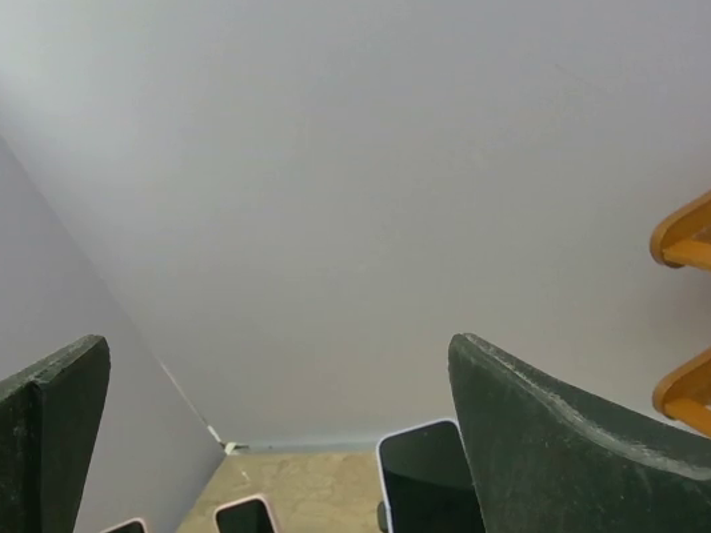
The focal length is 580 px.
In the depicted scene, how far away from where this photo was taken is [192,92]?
26.42 inches

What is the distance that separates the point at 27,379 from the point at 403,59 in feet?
1.723

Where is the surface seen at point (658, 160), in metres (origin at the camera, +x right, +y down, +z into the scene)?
(0.261, -0.092, 0.540)

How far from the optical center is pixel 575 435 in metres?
0.091

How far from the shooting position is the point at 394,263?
70.2 centimetres

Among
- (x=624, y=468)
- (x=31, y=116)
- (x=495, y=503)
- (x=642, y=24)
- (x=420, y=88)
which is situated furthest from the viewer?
(x=31, y=116)

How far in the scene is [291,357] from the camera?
0.861 meters

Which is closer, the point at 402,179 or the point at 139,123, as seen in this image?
the point at 402,179

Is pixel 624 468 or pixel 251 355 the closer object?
pixel 624 468

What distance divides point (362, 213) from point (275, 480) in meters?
0.488

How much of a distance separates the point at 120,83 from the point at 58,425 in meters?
0.688

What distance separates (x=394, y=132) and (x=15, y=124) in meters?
0.579

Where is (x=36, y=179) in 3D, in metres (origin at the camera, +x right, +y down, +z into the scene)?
(-0.497, -0.137, 0.853)

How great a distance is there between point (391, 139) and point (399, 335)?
0.871ft

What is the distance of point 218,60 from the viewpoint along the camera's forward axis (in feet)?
2.088

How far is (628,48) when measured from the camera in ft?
1.640

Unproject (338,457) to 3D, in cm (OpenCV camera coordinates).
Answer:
(-2.9, 29.9, 89.7)

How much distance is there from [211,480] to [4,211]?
0.567m

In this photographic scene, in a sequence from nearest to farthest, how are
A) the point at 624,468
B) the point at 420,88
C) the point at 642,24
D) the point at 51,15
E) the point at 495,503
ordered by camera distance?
the point at 624,468, the point at 495,503, the point at 642,24, the point at 420,88, the point at 51,15

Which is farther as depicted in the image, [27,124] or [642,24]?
[27,124]

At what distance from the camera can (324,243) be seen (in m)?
0.721

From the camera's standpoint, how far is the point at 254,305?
2.731ft

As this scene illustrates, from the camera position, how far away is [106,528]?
0.834 m
